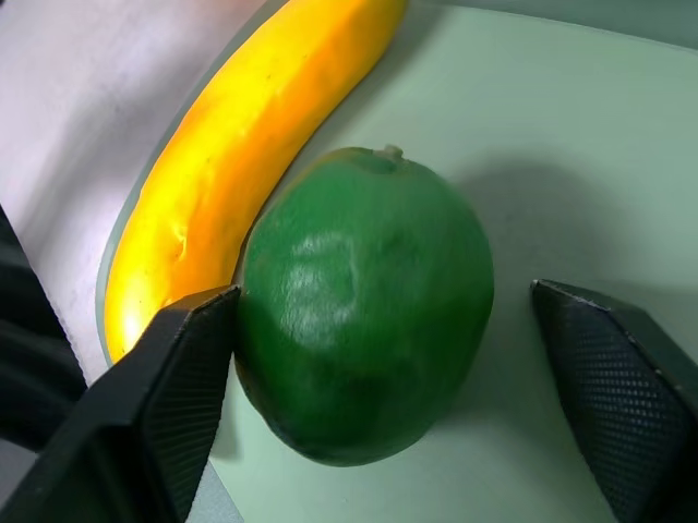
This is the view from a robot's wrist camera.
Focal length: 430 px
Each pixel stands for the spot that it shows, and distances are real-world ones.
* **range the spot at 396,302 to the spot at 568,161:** 0.070 meters
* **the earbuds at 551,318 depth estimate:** not in the image
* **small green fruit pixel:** 365,306
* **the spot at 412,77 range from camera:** 0.142 meters
